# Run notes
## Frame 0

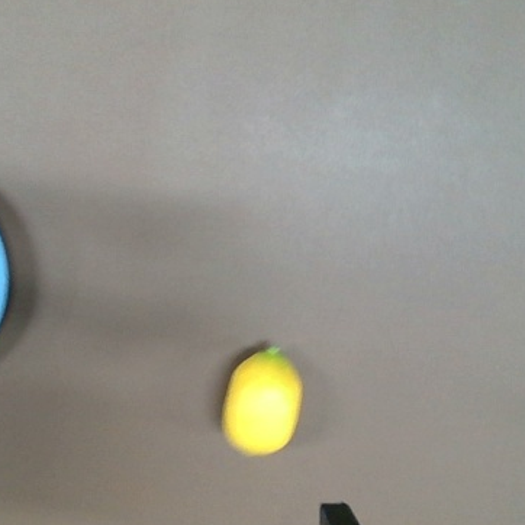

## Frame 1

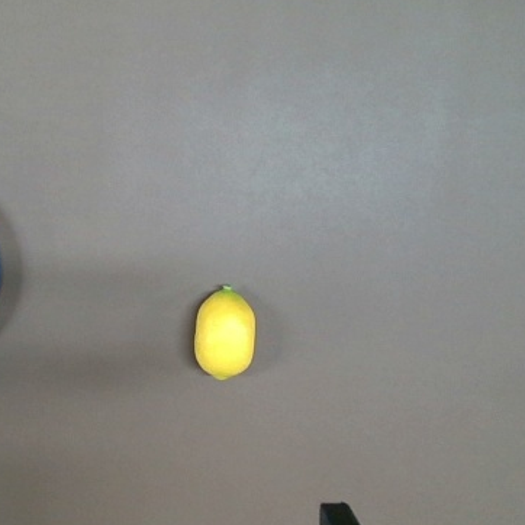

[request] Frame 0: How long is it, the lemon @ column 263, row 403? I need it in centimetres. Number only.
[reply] 9.0
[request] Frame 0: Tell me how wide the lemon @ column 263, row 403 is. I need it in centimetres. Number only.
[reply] 6.0
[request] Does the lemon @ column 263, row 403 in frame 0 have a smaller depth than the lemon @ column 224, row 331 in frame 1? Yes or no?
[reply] yes
